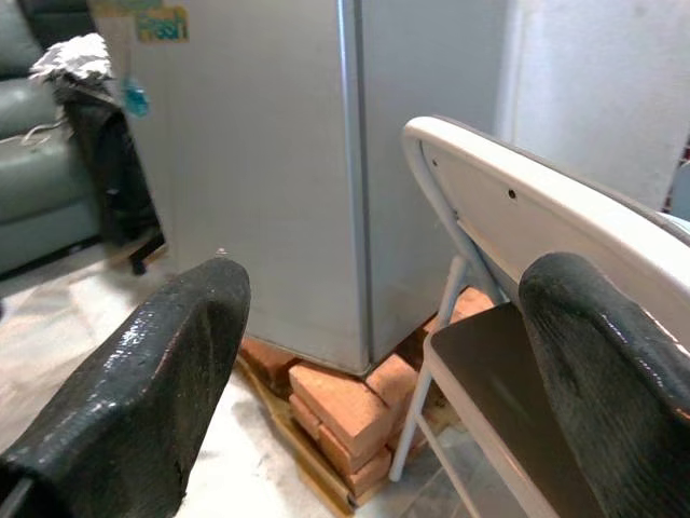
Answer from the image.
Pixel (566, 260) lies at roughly 3.6 in from the camera.
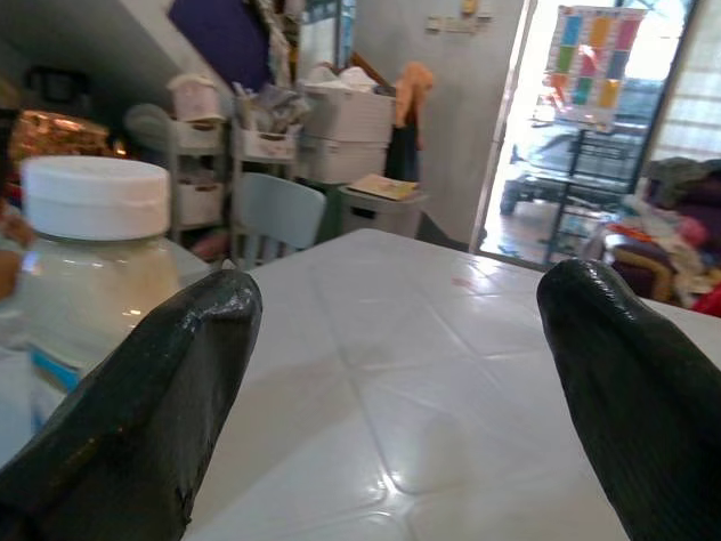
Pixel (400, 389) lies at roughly 12.5 in from the camera.
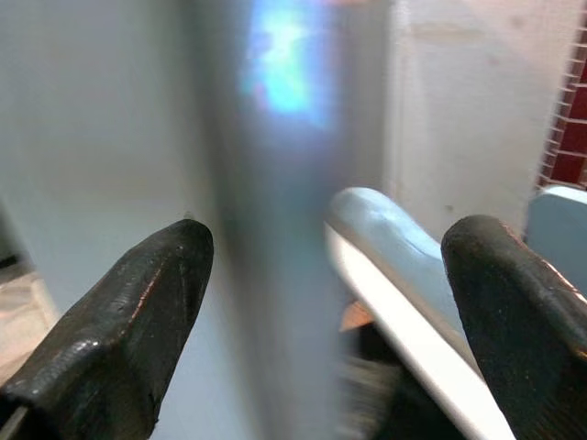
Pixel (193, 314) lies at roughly 3.4 in from the camera.
